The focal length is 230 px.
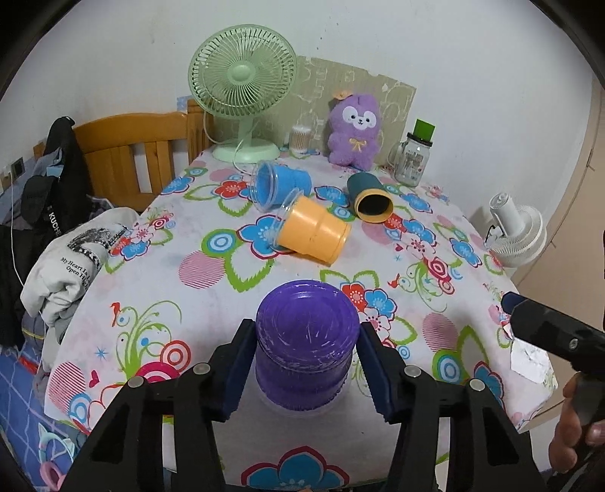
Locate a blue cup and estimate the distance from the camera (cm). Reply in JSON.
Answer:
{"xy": [278, 184], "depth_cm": 31.7}

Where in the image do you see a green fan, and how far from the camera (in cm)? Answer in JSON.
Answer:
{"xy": [242, 83], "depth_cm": 32.9}

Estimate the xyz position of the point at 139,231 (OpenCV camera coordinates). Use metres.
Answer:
(-0.241, -0.047, 0.276)

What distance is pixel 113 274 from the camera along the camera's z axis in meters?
0.214

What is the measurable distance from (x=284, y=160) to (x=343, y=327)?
52.0cm

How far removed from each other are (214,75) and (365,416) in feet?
1.827

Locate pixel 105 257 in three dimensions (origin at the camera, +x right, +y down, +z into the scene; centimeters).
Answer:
(-41.7, -1.2, 35.4)

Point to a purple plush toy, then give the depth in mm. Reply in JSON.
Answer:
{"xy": [354, 131], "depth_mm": 508}

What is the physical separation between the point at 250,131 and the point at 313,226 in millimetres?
402

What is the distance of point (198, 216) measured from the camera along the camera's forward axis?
321 millimetres

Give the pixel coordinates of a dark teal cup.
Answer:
[369, 197]

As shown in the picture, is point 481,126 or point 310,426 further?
point 481,126

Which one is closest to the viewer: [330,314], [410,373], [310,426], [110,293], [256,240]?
[410,373]

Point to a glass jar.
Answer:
(414,157)

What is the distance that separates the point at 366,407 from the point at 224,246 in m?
0.242

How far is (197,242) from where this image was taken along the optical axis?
11.06 inches

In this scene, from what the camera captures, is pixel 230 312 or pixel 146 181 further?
pixel 146 181

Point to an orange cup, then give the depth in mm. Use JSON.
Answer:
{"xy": [314, 235], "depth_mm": 253}

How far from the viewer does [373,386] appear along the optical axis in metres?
0.084

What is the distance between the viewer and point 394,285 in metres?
0.281

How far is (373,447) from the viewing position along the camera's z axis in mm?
141

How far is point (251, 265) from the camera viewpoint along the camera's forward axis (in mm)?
268

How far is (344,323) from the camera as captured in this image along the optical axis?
11.2cm
